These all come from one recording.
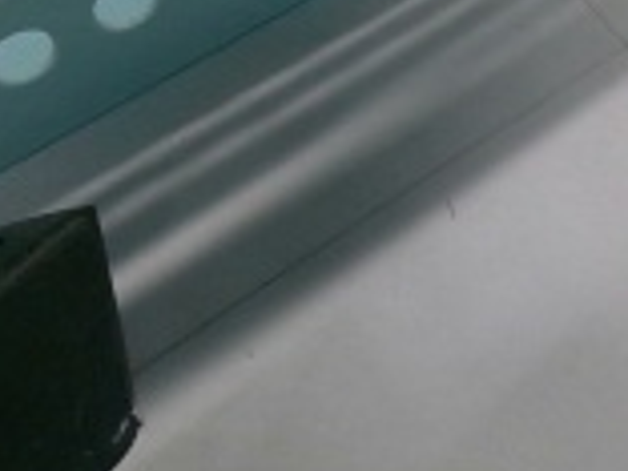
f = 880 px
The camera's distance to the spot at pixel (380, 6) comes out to 149 mm.
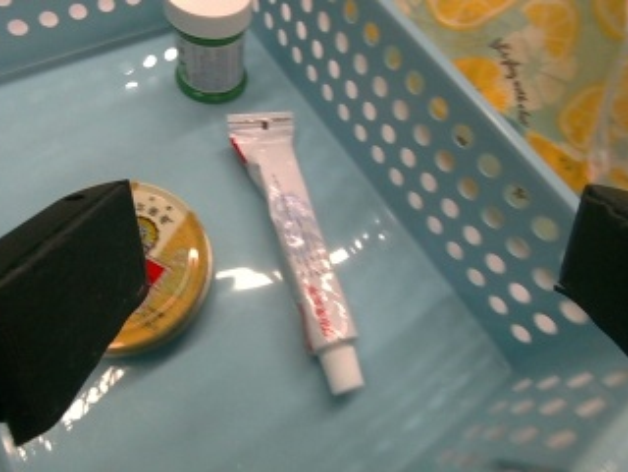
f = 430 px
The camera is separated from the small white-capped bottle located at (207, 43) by 202 mm.
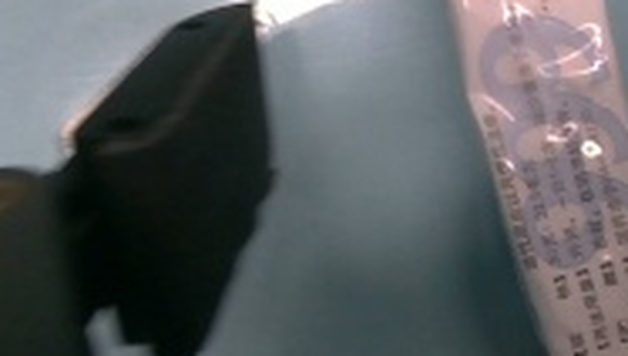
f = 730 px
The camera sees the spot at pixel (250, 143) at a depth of 94 mm.
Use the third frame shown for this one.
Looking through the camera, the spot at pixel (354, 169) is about 110 mm away.
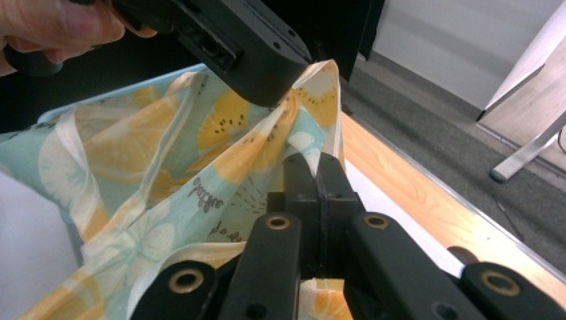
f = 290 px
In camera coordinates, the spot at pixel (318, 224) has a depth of 81 mm.
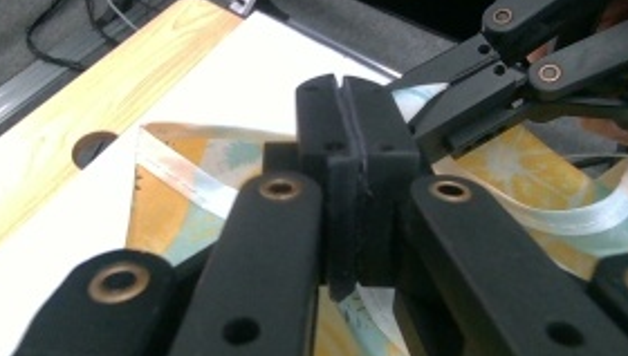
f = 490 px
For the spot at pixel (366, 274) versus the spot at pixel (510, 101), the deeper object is the spot at pixel (510, 101).
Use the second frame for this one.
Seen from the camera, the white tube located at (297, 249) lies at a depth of 184 mm.
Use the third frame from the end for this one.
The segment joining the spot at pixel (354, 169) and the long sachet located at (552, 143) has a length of 33 mm.
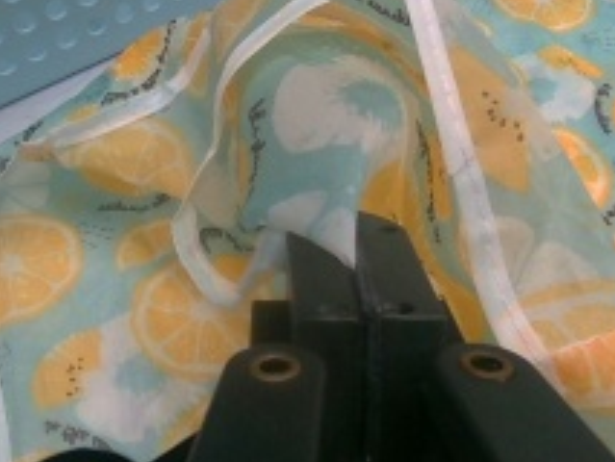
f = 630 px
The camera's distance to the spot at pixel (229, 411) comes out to 64 mm.
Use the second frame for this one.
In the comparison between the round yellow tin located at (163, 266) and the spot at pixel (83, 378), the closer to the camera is the spot at pixel (83, 378).
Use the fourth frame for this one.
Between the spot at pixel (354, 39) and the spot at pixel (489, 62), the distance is 689 mm.
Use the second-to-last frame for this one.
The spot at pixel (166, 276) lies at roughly 65 mm from the camera.
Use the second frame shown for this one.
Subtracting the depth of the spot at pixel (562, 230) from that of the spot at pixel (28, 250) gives -79 mm.
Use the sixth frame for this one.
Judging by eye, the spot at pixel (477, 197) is 125 mm from the camera.
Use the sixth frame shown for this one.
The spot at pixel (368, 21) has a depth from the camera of 147 mm.
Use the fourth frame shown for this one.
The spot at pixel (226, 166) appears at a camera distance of 111 mm.
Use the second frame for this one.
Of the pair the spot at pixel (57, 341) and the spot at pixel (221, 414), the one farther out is the spot at pixel (221, 414).
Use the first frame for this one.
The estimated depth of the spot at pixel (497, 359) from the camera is 123 mm.
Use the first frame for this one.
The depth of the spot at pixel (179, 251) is 135 mm.
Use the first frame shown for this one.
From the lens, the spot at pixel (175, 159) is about 142 mm away.
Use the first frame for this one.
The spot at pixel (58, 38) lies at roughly 124 mm from the camera.
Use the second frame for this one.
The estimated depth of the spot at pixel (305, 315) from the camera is 173 mm.
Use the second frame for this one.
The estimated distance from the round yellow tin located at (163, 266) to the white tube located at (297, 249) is 54 mm.
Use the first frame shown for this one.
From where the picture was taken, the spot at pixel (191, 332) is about 130 mm away.
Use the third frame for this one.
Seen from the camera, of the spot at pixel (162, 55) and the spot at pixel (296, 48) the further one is the spot at pixel (296, 48).
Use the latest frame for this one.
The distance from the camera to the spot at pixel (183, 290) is 225 mm.
